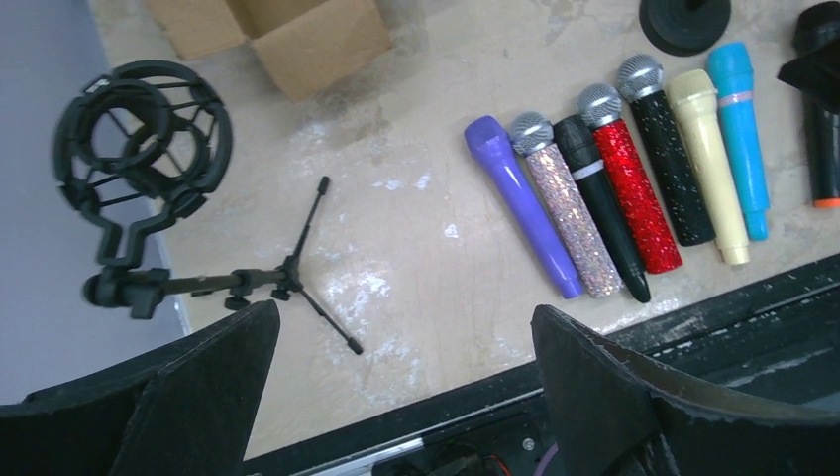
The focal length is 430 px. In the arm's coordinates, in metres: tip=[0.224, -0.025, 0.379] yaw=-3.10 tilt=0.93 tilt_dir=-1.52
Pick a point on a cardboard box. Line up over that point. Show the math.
Cardboard box: at (316, 39)
Going straight down, the gripper lands at: (420, 288)
Offset right in the image: about -0.098 m
Offset up in the image: about 0.237 m
Image right, in the arm's axes = (cos(yaw), sin(yaw)) = (cos(-3.10), sin(-3.10)) = (-0.999, -0.042)
Image up, in the arm's axes = (-sin(yaw), cos(yaw)) = (0.042, -0.999)
Move = offset right * image right + offset up * image up = -0.098 * (-0.999, -0.042) + 0.237 * (0.042, -0.999) = (0.108, -0.233) m
Goal = tip + move = (0.224, -0.025) + (0.108, -0.233) = (0.332, -0.258) m
Distance to move = sqrt(0.108^2 + (-0.233)^2) = 0.257 m
Lined up before the move (within 0.02 m)? 0.257 >= 0.02, so no
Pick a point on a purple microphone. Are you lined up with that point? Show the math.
Purple microphone: at (485, 134)
Going straight down, the gripper lands at: (420, 288)
Offset right in the image: about 0.074 m
Offset up in the image: about 0.173 m
Image right, in the arm's axes = (cos(yaw), sin(yaw)) = (cos(-3.10), sin(-3.10)) = (-0.999, -0.042)
Image up, in the arm's axes = (-sin(yaw), cos(yaw)) = (0.042, -0.999)
Move = offset right * image right + offset up * image up = 0.074 * (-0.999, -0.042) + 0.173 * (0.042, -0.999) = (-0.067, -0.176) m
Goal = tip + move = (0.224, -0.025) + (-0.067, -0.176) = (0.157, -0.201) m
Distance to move = sqrt((-0.067)^2 + (-0.176)^2) = 0.188 m
Lined up (within 0.02 m)? 0.188 >= 0.02, so no
